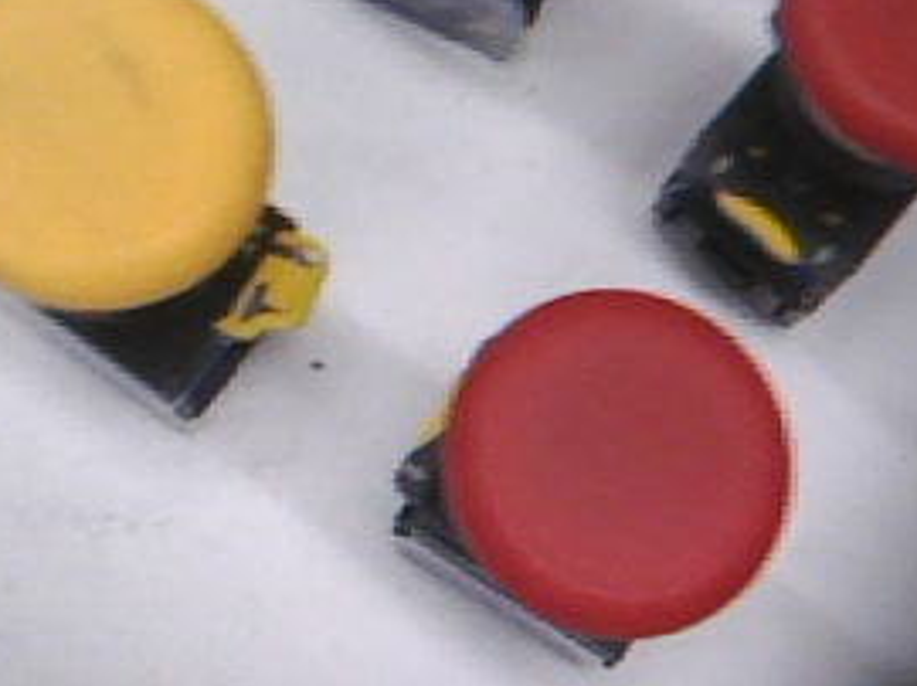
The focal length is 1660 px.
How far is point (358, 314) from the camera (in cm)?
25.0
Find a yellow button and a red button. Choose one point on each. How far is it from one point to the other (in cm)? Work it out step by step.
Yellow button: pixel (76, 103), depth ≈ 17.3 cm
Red button: pixel (613, 436), depth ≈ 17.8 cm
Gap across the image ≈ 6.5 cm
Depth gap = 17.8 - 17.3 = 0.5 cm
Total distance = √(gap across the image² + depth gap²) = √(6.5² + 0.5²) = 6.5 cm
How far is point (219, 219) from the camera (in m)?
0.175
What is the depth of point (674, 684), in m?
0.252
